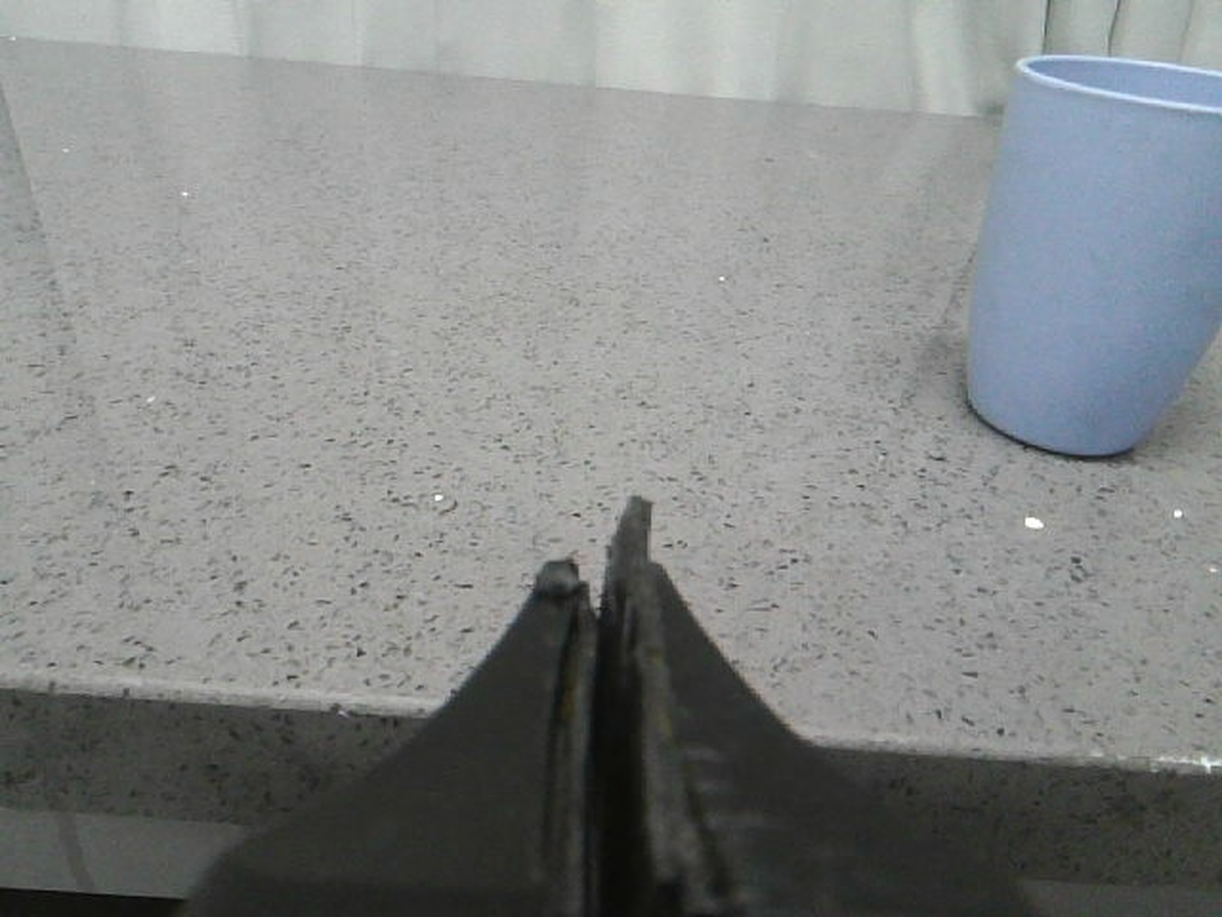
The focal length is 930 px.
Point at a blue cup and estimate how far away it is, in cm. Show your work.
Position in the image: (1096, 297)
Endpoints: (1082, 453), (1121, 59)
Size in pixels = √((1121 - 1082)² + (453 - 59)²) = 396 px
True size ≈ 11.9 cm
Depth = focal length · true size / size in pixels = 930 · 11.9 / 396 = 27.9 cm
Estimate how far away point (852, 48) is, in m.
0.72
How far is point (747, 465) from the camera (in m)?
0.27
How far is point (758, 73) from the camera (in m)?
0.73
